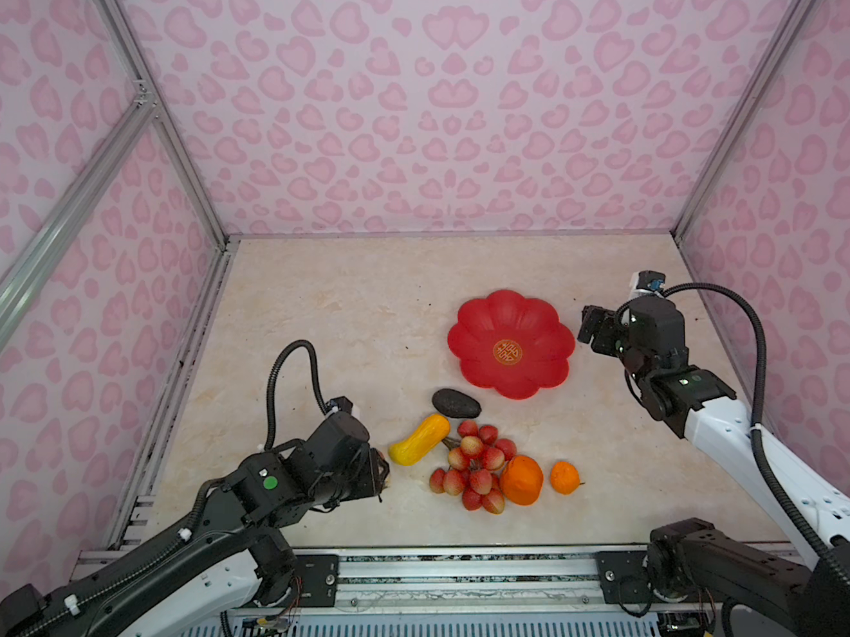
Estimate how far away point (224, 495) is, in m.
0.531
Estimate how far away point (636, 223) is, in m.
1.258
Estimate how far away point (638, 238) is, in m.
1.233
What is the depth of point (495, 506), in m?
0.773
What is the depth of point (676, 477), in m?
0.853
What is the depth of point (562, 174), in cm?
113.6
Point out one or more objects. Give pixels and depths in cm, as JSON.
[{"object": "yellow squash", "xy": [405, 452], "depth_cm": 84.1}, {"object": "orange persimmon", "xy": [522, 478], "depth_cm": 79.2}, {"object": "red lychee bunch", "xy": [479, 459], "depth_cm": 79.6}, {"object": "small orange tangerine", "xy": [564, 476], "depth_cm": 81.1}, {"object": "red flower-shaped fruit bowl", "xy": [514, 346], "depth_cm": 102.3}]
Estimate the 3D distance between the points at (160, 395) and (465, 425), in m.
0.640
